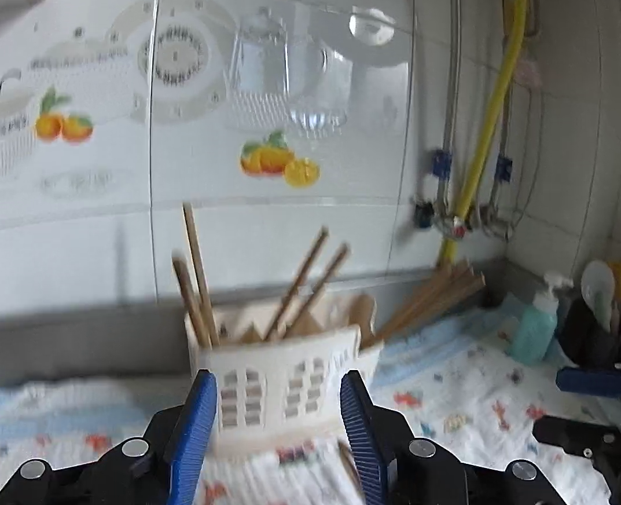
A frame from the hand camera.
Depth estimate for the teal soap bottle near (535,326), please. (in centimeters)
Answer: 50cm.
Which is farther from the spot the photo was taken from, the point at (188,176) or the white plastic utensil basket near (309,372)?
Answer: The point at (188,176).
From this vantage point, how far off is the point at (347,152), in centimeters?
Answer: 44cm.
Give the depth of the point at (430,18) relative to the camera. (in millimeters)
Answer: 424mm.
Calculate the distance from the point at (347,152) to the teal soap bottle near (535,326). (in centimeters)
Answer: 41cm.
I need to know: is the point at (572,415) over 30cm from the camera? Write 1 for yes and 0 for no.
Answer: 1
